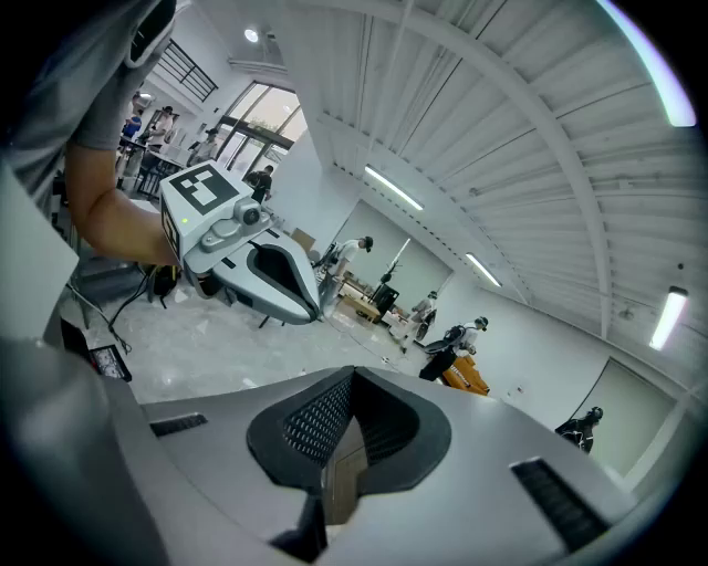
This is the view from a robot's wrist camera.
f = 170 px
the point at (x=389, y=173)/the point at (x=459, y=375) closer to camera: The point at (x=389, y=173).
the point at (x=243, y=376)/the point at (x=495, y=383) closer to camera: The point at (x=243, y=376).
the point at (x=490, y=161)/the point at (x=343, y=240) closer to camera: The point at (x=490, y=161).
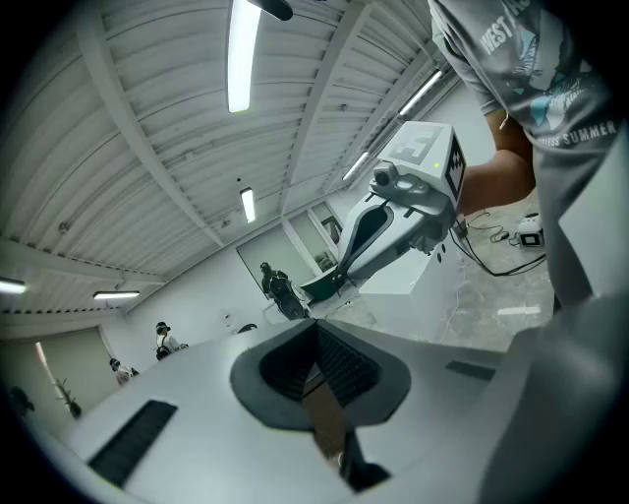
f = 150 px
the point at (x=319, y=215)/the point at (x=431, y=133) closer to camera: The point at (x=431, y=133).
the point at (x=179, y=226)/the point at (x=204, y=299) closer to camera: The point at (x=179, y=226).
the point at (x=228, y=231)/the point at (x=204, y=194) closer to camera: The point at (x=204, y=194).
